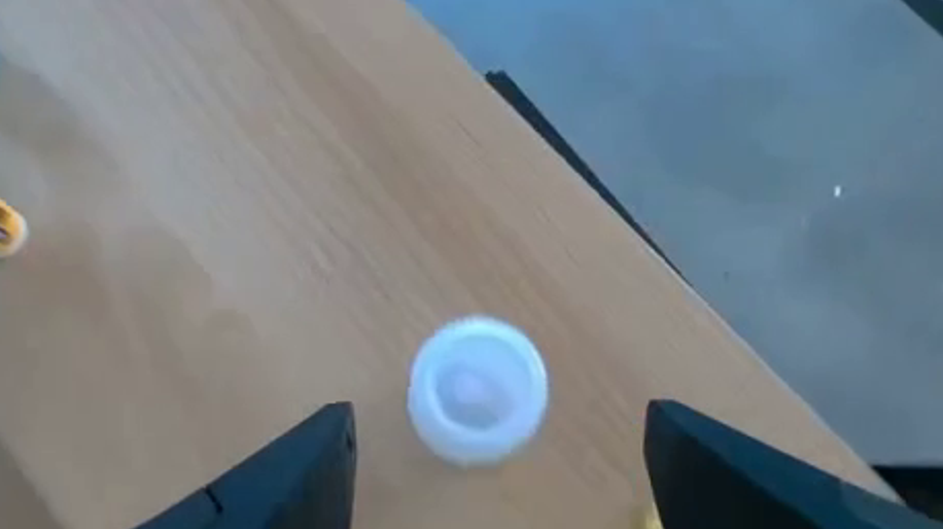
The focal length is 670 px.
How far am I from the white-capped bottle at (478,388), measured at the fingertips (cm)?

4.2

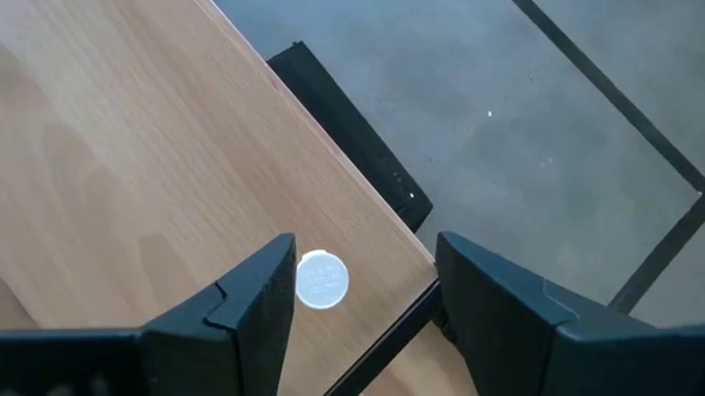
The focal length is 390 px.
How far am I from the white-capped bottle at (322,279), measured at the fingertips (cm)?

8.3

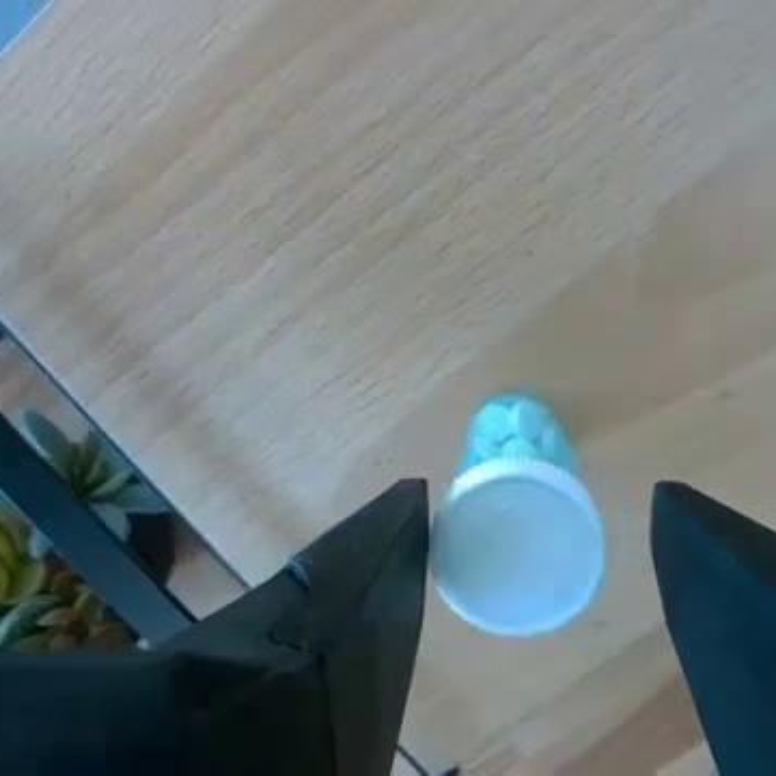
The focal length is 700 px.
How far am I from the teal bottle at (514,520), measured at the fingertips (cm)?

1.3

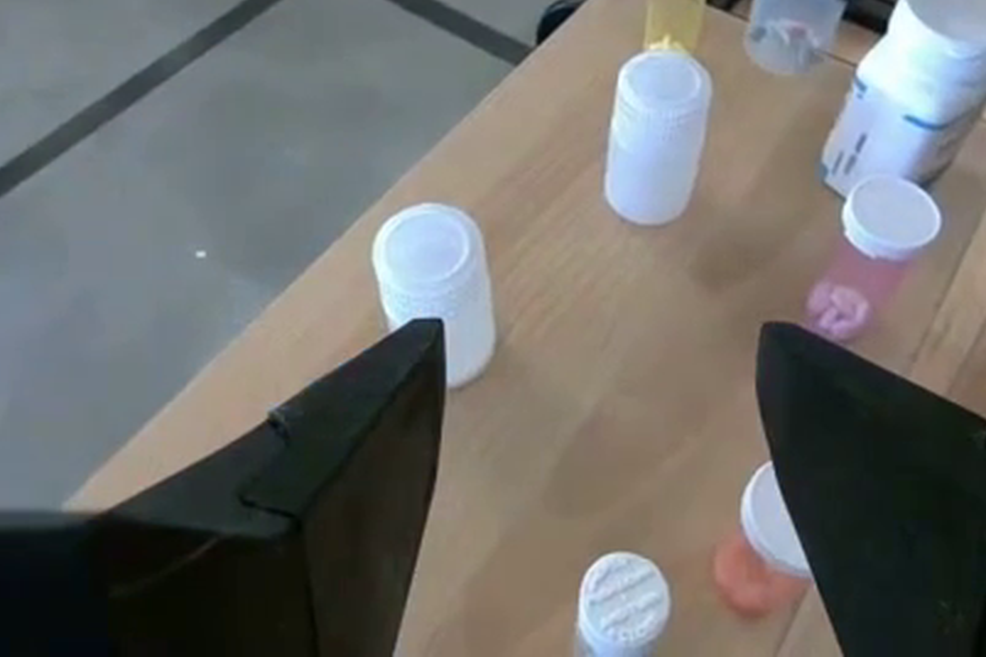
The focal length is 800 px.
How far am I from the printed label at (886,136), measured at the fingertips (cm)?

20.1

